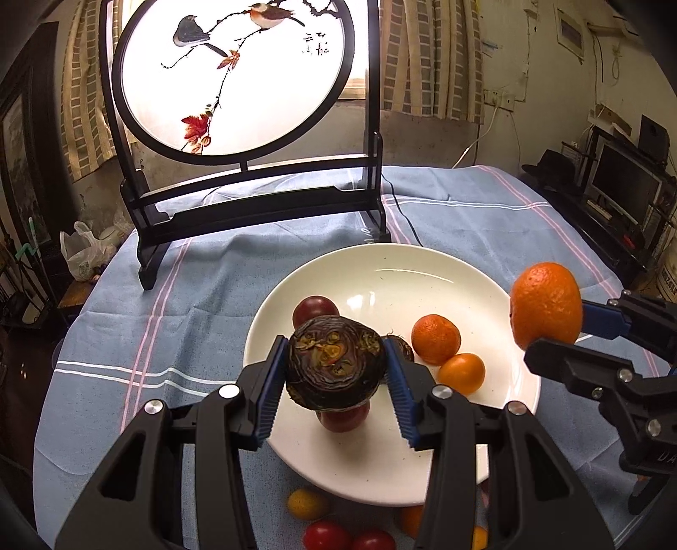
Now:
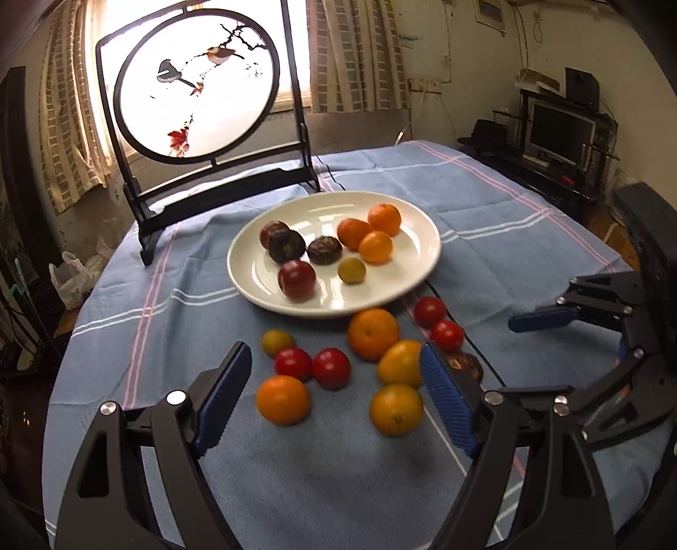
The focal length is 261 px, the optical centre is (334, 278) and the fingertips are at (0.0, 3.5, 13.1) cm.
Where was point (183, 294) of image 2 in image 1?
[182, 376]
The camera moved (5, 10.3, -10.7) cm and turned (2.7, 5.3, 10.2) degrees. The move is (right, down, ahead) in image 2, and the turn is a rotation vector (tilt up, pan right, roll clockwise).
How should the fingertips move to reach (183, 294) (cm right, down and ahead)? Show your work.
Match in image 1: (182, 376)
Lens distortion: too large to triangulate
Depth by eye ≈ 28.8 cm
Right of the camera ≈ -19.0 cm
Down from the camera ≈ 2.1 cm
From the fingertips = (right, down, depth) - fingertips = (-19.0, 2.1, 28.8) - (0.0, 3.5, 13.1) = (-19.0, -1.4, 15.7) cm
Between the fingers? no
